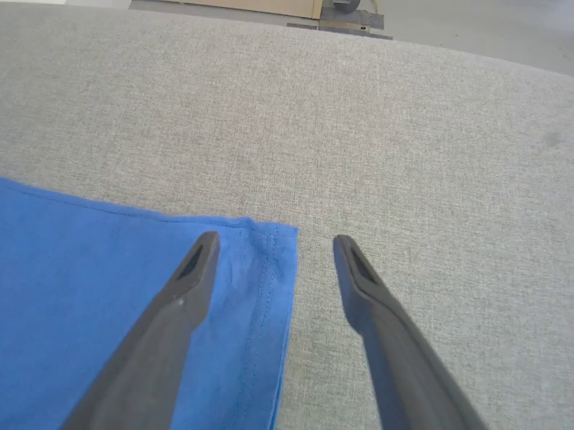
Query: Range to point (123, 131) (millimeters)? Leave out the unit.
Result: 184
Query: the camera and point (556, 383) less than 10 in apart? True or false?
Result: True
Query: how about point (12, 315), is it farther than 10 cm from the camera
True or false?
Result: True
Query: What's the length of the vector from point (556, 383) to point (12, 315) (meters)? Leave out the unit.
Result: 0.294
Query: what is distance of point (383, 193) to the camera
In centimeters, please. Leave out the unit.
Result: 18.7
